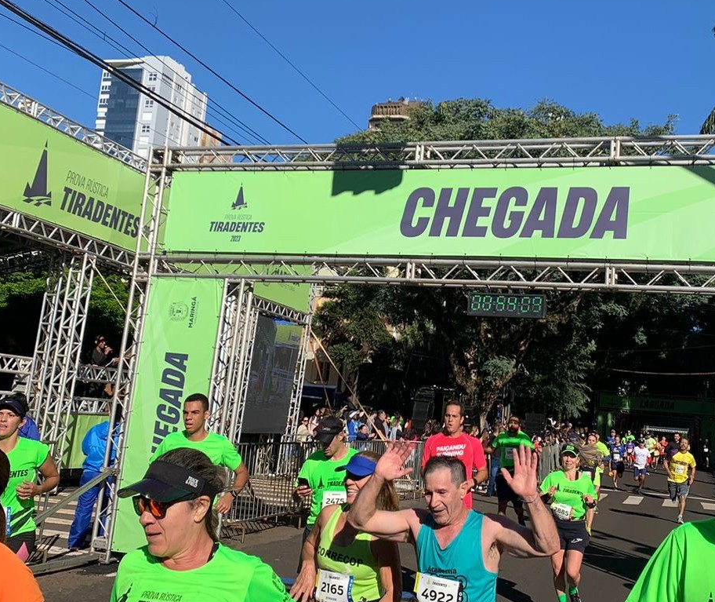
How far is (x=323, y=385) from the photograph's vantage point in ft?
118

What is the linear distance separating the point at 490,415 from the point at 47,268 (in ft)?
68.9

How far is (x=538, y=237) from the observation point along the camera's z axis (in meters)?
11.1

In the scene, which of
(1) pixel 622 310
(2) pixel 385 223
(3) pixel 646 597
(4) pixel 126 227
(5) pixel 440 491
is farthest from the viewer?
(1) pixel 622 310

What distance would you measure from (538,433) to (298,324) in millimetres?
9867

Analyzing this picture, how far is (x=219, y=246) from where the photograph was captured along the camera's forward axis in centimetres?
1280

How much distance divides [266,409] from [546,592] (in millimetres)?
9113

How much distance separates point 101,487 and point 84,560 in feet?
3.20

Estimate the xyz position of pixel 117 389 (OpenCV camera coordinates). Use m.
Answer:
(-3.42, 1.25, 12.96)

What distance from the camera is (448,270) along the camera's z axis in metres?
12.1

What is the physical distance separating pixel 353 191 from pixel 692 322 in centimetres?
3828

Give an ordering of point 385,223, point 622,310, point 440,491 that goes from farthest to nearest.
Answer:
point 622,310 > point 385,223 > point 440,491

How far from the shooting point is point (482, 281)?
1152 cm

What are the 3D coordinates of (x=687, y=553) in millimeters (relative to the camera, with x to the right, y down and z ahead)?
(999, 760, 2741)

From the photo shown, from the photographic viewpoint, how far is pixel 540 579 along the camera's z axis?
41.9ft

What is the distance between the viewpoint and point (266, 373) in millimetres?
19430

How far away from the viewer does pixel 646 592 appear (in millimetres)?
2773

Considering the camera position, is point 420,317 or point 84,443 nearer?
point 84,443

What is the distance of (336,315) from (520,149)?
1244 inches

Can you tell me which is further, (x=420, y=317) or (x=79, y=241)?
(x=420, y=317)

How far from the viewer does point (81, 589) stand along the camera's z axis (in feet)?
34.3

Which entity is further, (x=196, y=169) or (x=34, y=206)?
(x=34, y=206)

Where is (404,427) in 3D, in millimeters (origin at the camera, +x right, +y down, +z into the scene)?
(1692, 4522, 32650)
